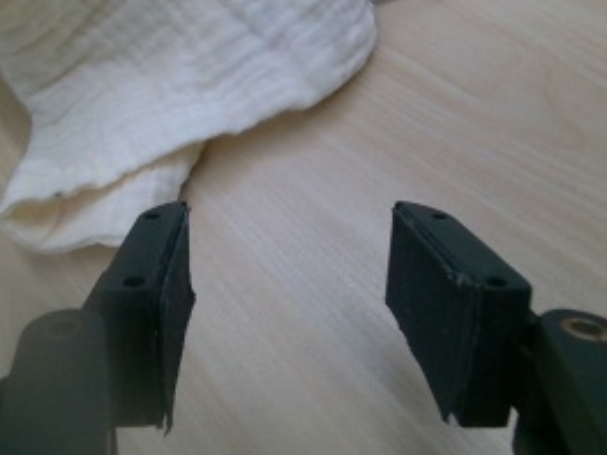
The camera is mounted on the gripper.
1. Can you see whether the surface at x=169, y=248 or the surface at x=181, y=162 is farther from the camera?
The surface at x=181, y=162.
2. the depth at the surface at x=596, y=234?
Roughly 14.2 centimeters.
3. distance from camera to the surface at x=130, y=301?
Roughly 6.6 centimeters.
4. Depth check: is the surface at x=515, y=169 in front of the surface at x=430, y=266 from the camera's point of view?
No.
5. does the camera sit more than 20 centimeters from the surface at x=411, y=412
No.
